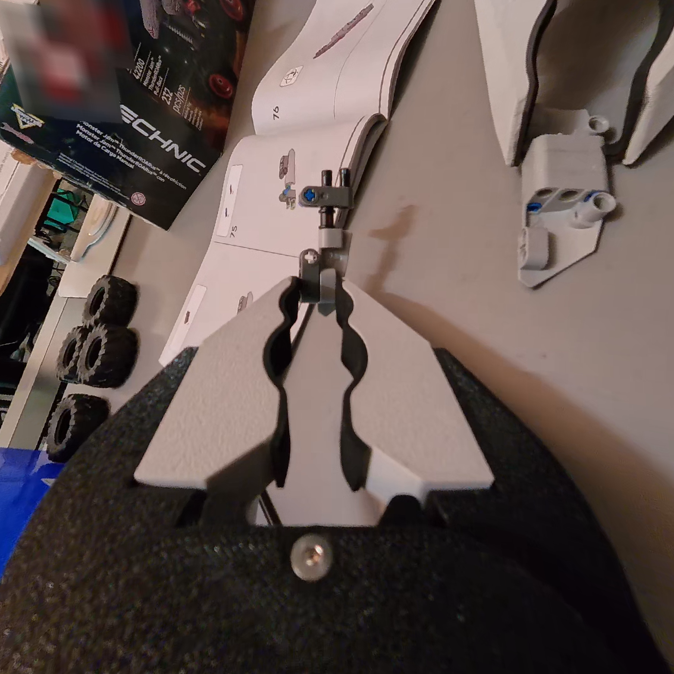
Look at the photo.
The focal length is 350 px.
Which one is deeper in the image, the open instruction booklet @ (304, 92) or the grey table @ (484, 352)?
the open instruction booklet
Which one is deeper in the image, the surface at (149, 356) or the surface at (650, 136)?
the surface at (149, 356)
Which one is deeper in the image, the small grey axle assembly @ (324, 227) or the surface at (582, 435)?
the small grey axle assembly @ (324, 227)
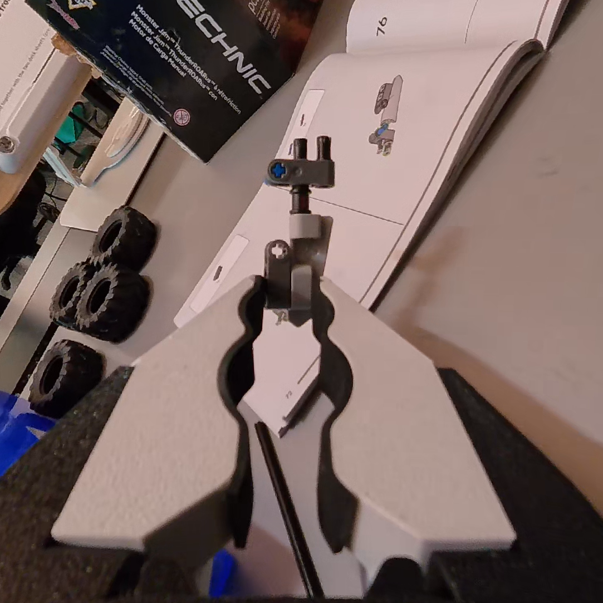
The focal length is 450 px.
Which one is deeper in the image, the open instruction booklet @ (433, 96) or the surface at (321, 253)?
the open instruction booklet @ (433, 96)
Which one is deeper in the image, the surface at (326, 523) or the surface at (358, 221)?
the surface at (358, 221)
Which one is deeper in the image, the surface at (10, 508) or the surface at (457, 270)?
the surface at (457, 270)
